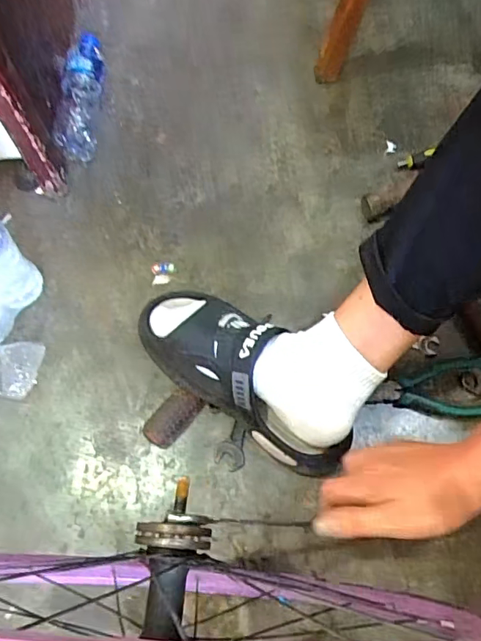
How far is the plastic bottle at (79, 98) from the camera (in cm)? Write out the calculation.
Endpoints: (87, 33), (72, 161)
Physical span ≈ 19.6 cm
Span in pixels = √((87 - 72)² + (161 - 33)²) = 129 px
Focal length ≈ 500 px
Distance = focal length · physical span / span in pixels = 500 · 19.6 / 129 = 76.0 cm
